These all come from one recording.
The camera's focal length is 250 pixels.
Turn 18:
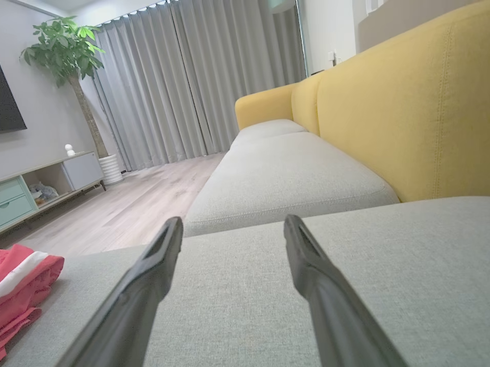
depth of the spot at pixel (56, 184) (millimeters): 2432
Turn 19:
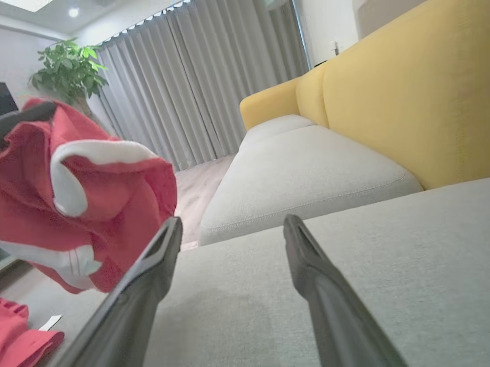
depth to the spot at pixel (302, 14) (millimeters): 2850
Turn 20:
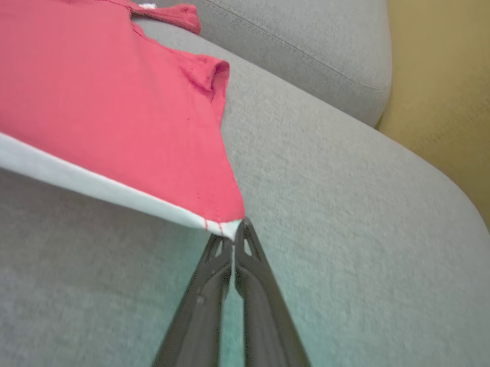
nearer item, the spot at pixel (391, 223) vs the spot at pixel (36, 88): spot at pixel (36, 88)
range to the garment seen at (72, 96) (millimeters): 132
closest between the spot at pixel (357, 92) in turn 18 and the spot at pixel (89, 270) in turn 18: spot at pixel (89, 270) in turn 18
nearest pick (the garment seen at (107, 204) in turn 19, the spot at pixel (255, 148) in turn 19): garment seen at (107, 204) in turn 19
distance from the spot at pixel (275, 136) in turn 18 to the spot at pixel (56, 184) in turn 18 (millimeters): 2281
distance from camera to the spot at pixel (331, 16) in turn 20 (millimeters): 395
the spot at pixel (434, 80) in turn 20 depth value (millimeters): 385
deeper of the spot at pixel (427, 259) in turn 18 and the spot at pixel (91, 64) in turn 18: spot at pixel (91, 64) in turn 18
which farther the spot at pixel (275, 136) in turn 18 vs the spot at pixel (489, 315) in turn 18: spot at pixel (275, 136) in turn 18
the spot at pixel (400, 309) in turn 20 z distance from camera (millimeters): 176
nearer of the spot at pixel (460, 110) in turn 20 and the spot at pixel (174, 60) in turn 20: spot at pixel (174, 60) in turn 20
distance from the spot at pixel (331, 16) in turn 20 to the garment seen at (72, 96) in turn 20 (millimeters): 399
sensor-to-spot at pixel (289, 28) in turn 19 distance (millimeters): 3278
